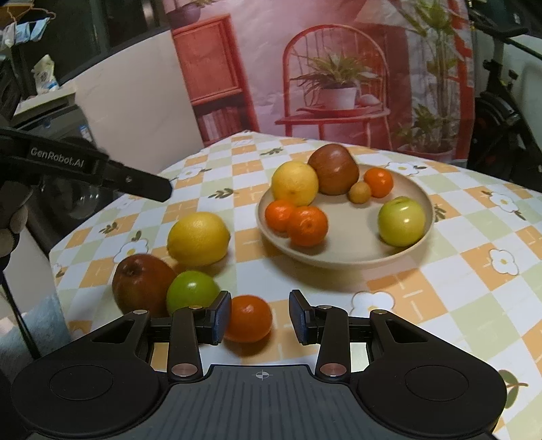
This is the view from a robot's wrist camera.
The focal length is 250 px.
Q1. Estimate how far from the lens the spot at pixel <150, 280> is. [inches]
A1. 7.3 in

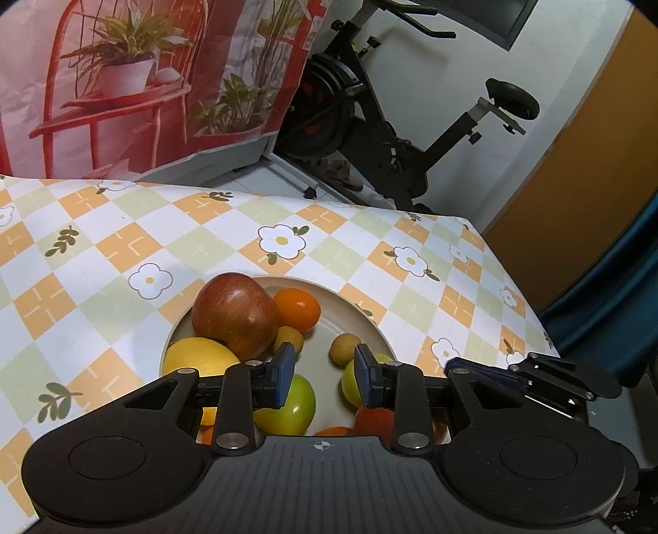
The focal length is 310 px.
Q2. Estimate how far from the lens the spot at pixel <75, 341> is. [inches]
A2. 7.4 in

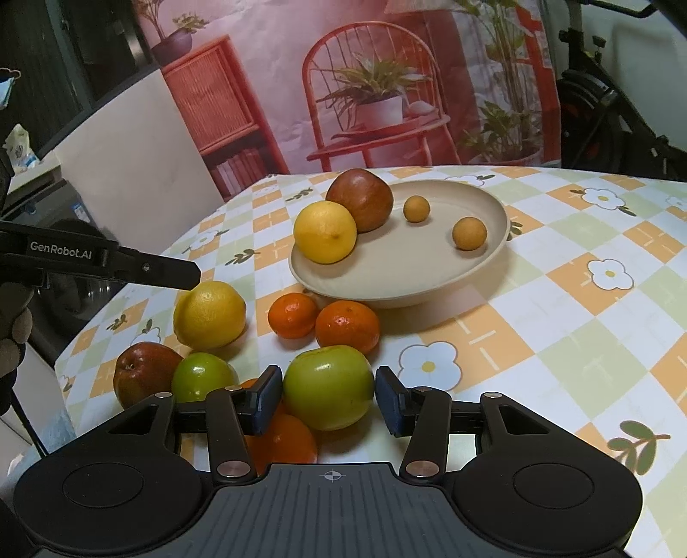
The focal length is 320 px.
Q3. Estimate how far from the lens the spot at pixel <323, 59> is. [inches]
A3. 26.9 in

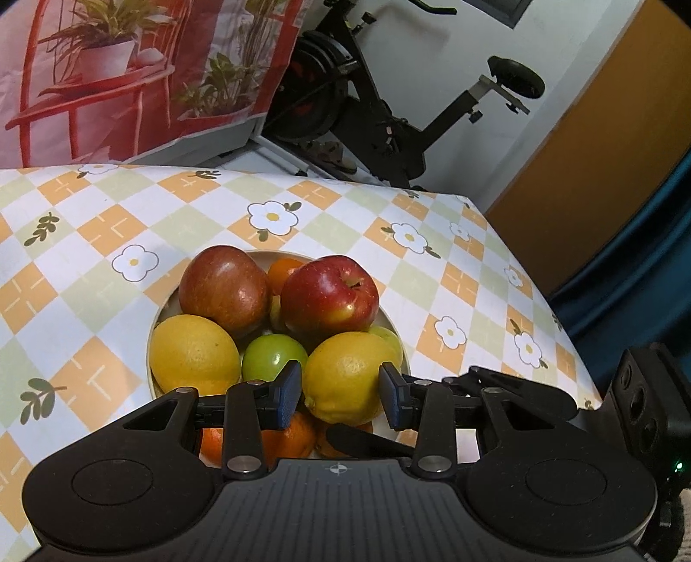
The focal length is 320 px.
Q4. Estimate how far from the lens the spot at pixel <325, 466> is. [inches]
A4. 2.3 in

